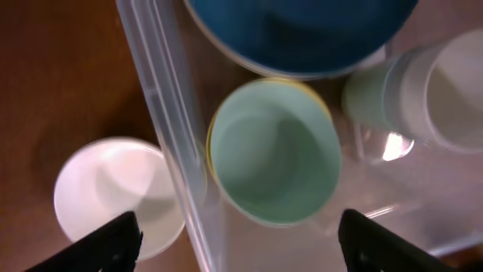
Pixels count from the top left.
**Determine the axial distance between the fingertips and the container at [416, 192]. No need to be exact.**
18 cm

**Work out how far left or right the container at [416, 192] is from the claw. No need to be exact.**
Right by 23 cm

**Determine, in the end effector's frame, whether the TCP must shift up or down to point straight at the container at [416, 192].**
Down

